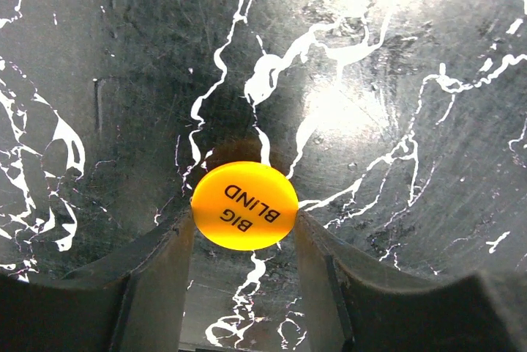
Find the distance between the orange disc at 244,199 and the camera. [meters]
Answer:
0.138
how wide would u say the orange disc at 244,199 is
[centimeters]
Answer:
4.7
